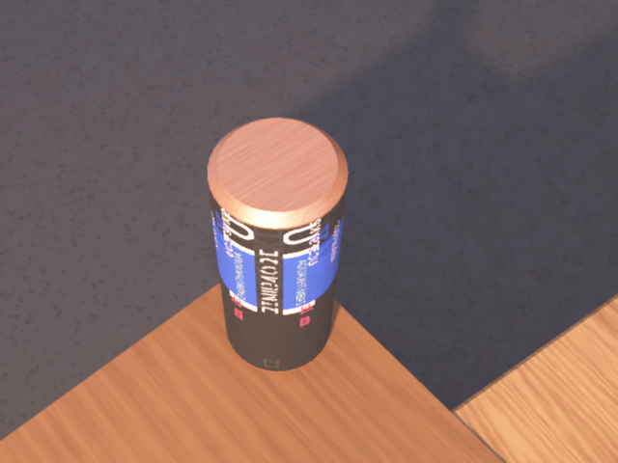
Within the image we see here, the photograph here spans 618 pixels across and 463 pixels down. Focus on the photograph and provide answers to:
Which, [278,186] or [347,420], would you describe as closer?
[278,186]

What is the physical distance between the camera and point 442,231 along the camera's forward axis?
1.325m

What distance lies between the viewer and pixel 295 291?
1.083 feet

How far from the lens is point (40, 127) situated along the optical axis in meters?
1.425

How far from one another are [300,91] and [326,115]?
0.075 meters

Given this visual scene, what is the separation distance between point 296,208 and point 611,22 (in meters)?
1.524

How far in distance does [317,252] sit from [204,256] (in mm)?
989

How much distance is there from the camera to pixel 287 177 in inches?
11.70

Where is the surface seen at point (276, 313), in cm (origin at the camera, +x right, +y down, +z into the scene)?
(-1.4, 3.5, 34.3)

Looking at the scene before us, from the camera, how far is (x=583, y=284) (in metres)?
1.278

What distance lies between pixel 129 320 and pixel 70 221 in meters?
0.216

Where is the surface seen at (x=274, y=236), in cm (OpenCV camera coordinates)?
(-1.3, 0.2, 29.4)

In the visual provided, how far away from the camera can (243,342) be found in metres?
0.379

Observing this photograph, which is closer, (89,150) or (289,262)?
(289,262)

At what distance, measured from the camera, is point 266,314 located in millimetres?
345

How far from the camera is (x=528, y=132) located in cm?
145.2

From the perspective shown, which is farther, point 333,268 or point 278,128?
point 333,268

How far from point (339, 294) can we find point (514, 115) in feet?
1.651

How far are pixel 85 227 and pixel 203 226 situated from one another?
0.191 meters

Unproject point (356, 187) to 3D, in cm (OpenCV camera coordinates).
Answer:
(8.1, -7.5, 137.1)

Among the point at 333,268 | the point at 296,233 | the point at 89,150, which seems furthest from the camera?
the point at 89,150

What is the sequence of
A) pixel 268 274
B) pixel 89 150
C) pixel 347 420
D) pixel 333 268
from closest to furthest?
pixel 268 274, pixel 333 268, pixel 347 420, pixel 89 150

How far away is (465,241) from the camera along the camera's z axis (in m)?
1.316
